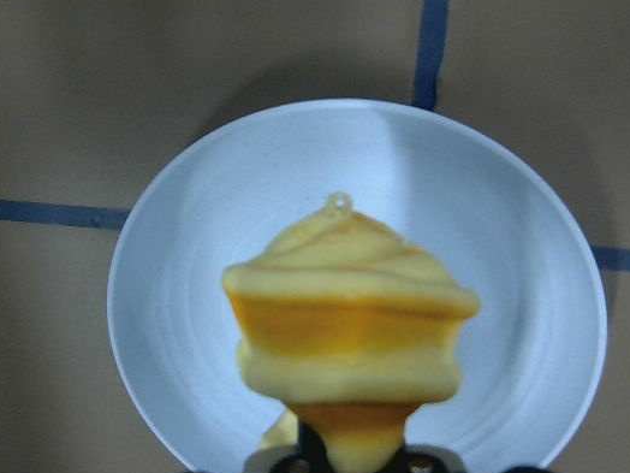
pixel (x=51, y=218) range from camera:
25.5 cm
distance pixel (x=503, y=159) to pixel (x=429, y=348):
9.9 cm
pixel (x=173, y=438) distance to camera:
26.0 cm
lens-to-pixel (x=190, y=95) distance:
22.8 cm
